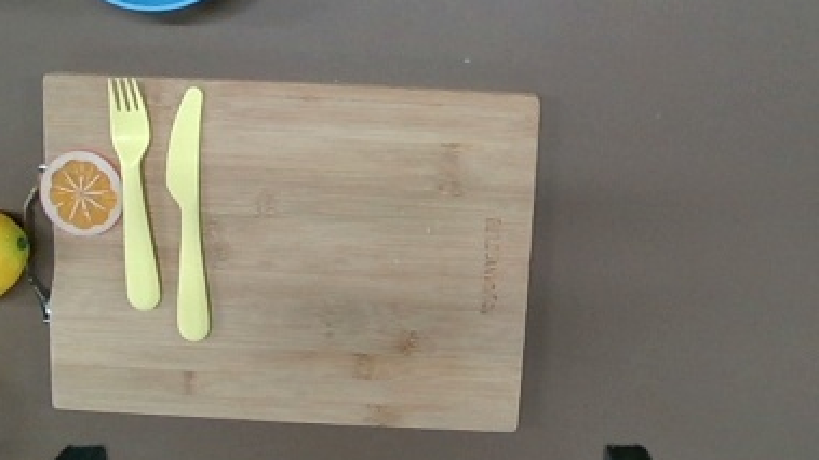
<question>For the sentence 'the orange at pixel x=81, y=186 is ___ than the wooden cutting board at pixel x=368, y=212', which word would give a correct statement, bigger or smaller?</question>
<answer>Smaller</answer>
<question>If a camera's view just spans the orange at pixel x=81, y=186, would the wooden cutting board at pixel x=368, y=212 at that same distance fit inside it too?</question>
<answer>No</answer>
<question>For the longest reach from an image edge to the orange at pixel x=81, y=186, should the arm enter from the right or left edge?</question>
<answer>Right</answer>
